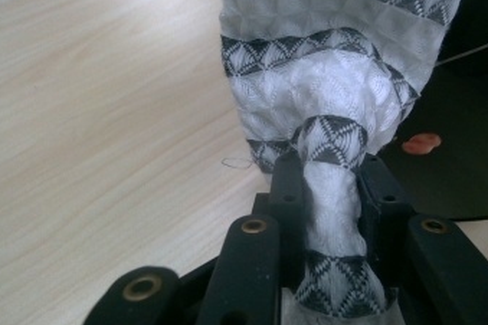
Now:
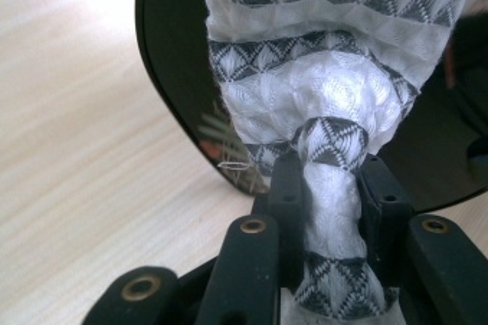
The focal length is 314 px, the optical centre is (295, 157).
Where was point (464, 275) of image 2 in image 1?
on the gripper
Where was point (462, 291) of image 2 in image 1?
on the gripper
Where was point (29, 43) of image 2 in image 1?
[114, 38]
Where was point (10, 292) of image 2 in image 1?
[102, 262]
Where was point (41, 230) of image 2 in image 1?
[125, 209]
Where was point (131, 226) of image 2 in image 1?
[203, 211]
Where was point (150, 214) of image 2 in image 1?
[220, 201]
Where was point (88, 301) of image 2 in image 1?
hidden
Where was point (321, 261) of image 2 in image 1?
moved
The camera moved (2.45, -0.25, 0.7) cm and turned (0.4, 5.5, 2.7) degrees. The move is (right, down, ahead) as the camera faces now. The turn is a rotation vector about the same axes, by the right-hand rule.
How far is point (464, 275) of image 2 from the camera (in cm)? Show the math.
Same point in image 1: it moves with the camera, so can't triangulate
Depth by eye ≈ 5.6 cm
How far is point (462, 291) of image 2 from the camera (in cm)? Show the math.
Same point in image 1: it moves with the camera, so can't triangulate
Depth by eye ≈ 5.2 cm
